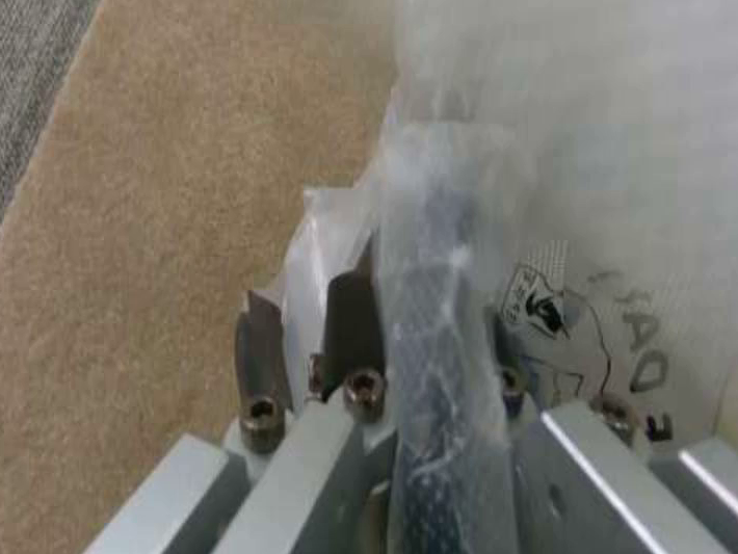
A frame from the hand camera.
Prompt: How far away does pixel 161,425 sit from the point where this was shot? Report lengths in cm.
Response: 34.8 centimeters.

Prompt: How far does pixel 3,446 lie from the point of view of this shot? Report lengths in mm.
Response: About 324 millimeters from the camera.

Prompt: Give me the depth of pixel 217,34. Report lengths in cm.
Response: Approximately 45.7 centimeters.

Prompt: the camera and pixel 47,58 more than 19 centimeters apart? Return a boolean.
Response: true

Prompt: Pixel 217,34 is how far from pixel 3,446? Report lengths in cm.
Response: Roughly 30.2 centimeters in a straight line.

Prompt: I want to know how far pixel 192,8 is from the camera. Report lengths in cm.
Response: I'd estimate 46.0 centimeters.

